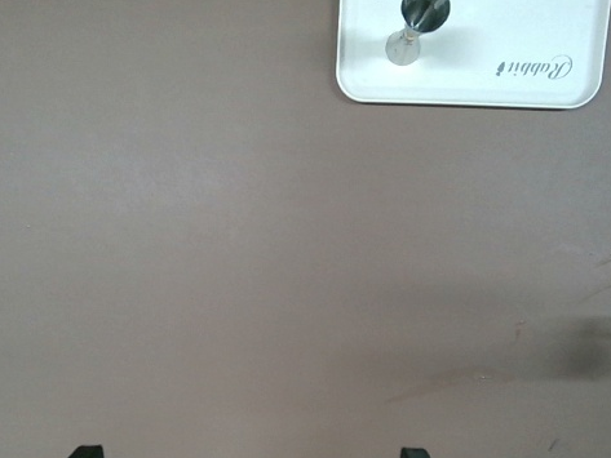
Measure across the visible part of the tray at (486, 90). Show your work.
Real size: about 31.2 cm
Opposite edges: (337, 41), (606, 41)
Size in the image = 606 - 337 = 269 px
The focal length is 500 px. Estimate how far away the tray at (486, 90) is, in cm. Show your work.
Distance from the camera = focal length * real size / size in the image = 500 * 31.2 / 269 = 58.0 cm
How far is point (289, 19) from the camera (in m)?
0.593
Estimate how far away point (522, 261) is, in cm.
61.9
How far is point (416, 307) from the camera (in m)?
0.633
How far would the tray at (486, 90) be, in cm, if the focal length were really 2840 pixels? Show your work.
Distance from the camera = focal length * real size / size in the image = 2840 * 31.2 / 269 = 329.4 cm
